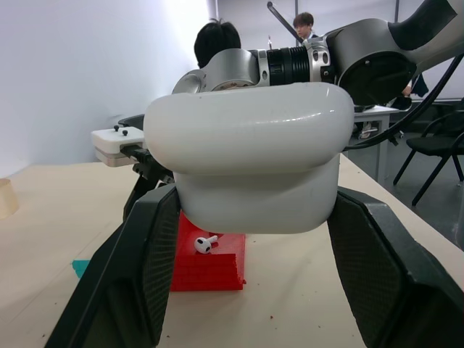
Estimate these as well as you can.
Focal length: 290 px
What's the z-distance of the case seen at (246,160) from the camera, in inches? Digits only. 3
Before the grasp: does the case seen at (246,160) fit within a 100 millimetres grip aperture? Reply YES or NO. YES
